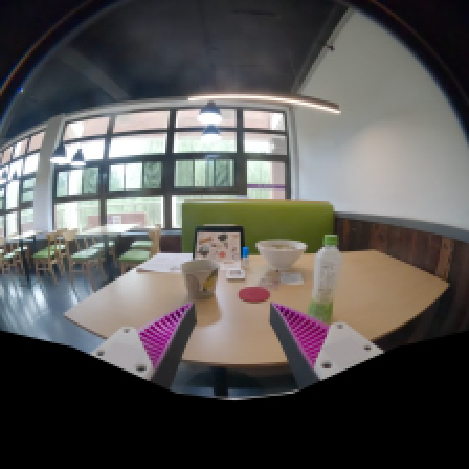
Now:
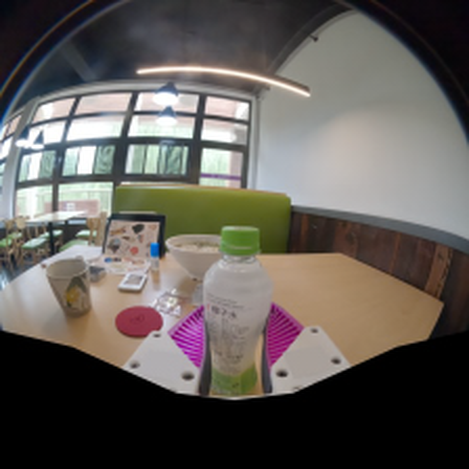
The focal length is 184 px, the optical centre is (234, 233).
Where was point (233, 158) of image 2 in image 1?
[275, 167]
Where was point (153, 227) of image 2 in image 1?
[235, 236]
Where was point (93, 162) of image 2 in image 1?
[141, 177]
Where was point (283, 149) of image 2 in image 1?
[322, 159]
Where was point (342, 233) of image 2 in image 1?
[375, 233]
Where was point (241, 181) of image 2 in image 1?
[286, 189]
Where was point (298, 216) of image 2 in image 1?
[340, 221]
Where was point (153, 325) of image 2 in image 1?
[265, 295]
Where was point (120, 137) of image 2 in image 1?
[165, 153]
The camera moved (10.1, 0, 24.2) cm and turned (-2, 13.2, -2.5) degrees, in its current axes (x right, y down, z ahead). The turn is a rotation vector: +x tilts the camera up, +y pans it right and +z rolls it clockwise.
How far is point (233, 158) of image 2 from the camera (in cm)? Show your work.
Same point in image 1: (275, 167)
Lens distortion: too large to triangulate
Depth by eye ≈ 312.9 cm
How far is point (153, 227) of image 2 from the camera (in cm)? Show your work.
Same point in image 1: (235, 236)
Lens distortion: too large to triangulate
Depth by eye ≈ 64.4 cm
